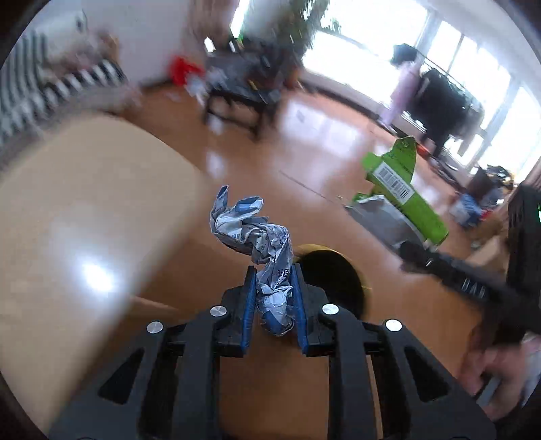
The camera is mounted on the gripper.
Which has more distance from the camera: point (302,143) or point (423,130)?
The more distant is point (423,130).
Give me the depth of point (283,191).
Depth: 3.3 feet.
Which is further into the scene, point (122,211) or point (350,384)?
Point (122,211) is further away.
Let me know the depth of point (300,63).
Depth: 7.1 feet.
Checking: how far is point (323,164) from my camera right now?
Somewhere near 4.2 feet.
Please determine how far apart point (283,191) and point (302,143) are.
approx 1.9 feet
